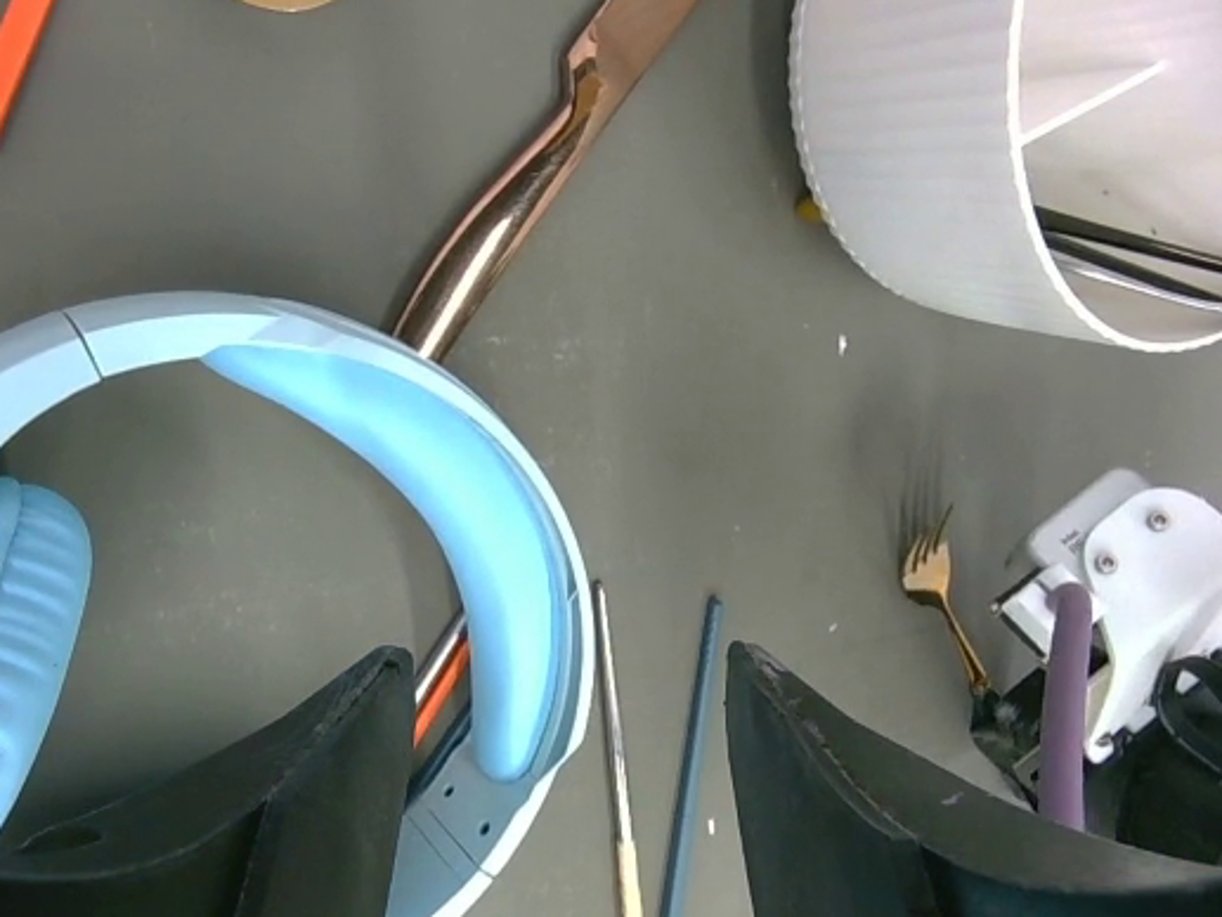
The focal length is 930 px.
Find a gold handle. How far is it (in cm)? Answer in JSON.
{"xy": [478, 251], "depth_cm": 24.2}
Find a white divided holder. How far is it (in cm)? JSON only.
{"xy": [960, 102], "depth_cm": 19.5}
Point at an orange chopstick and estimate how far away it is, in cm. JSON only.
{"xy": [5, 67], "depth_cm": 18.9}
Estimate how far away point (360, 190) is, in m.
0.230
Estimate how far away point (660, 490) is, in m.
0.296
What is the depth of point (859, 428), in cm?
32.2
